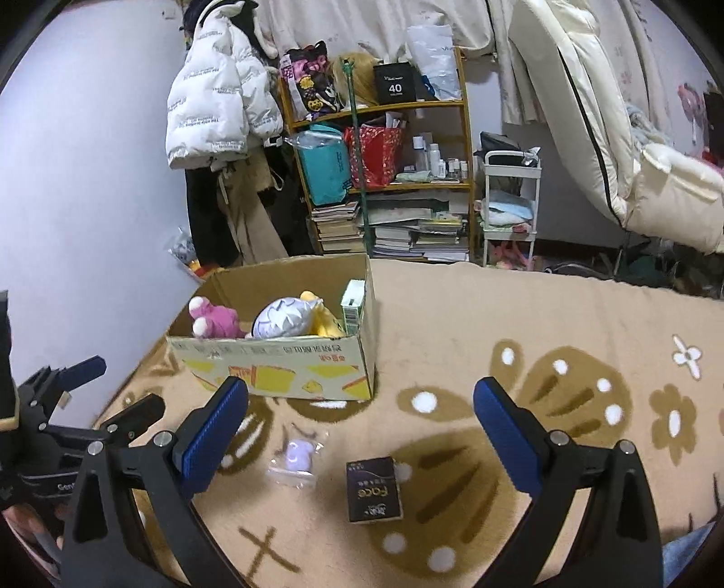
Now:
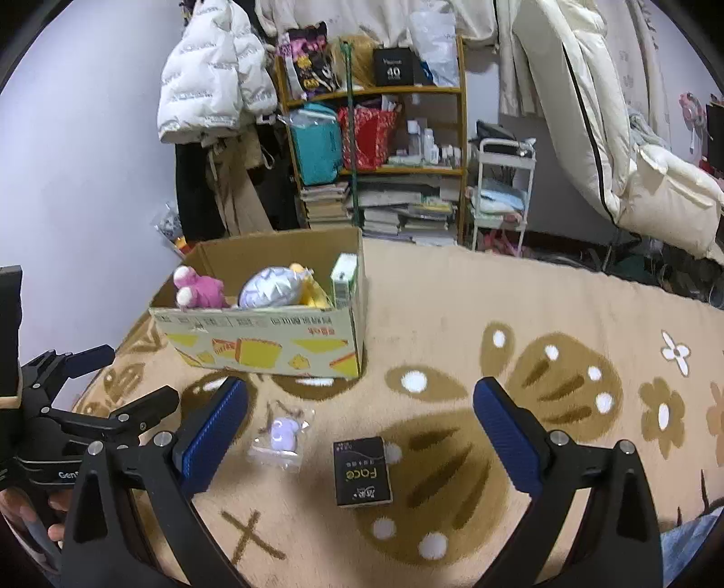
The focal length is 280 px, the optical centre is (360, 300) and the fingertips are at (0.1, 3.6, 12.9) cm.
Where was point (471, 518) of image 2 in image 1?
[479, 532]
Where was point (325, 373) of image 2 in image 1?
[338, 396]
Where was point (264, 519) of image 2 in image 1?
[279, 535]
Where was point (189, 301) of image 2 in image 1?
[205, 331]
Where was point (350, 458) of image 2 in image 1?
[361, 478]
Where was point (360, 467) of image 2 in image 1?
[372, 485]
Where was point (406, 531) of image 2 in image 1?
[416, 545]
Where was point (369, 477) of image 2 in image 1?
[379, 495]
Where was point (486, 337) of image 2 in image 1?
[495, 355]
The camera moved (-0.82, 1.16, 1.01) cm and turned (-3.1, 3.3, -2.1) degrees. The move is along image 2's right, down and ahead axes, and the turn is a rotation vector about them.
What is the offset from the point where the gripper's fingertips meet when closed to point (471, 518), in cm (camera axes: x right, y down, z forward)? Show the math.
In image 1: (479, 532)
Lens distortion: too large to triangulate
Estimated depth ≈ 17.6 cm
Right of the camera ≈ 9.8 cm
Down from the camera ≈ 19.2 cm
Offset = (right, down, depth) - fingertips = (9.8, 19.2, 17.6) - (0.1, 3.6, 12.9) = (9.7, 15.6, 4.7) cm
Is that point where the fingertips would close? no
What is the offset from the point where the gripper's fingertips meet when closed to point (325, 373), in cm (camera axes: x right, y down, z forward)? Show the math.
In image 1: (338, 396)
Lens distortion: small
Corrected for the turn = (338, 396) rotated by (3.1, -3.3, 2.1) degrees = (319, 379)
Disparity in x = 319 - 325 = -6 px, too small to triangulate
Estimated depth ≈ 30.4 cm
Right of the camera ≈ -3.9 cm
Down from the camera ≈ 8.1 cm
Offset = (right, down, depth) - fingertips = (-3.9, 8.1, 30.4) - (0.1, 3.6, 12.9) = (-4.0, 4.5, 17.5) cm
Is that point where the fingertips would close? no
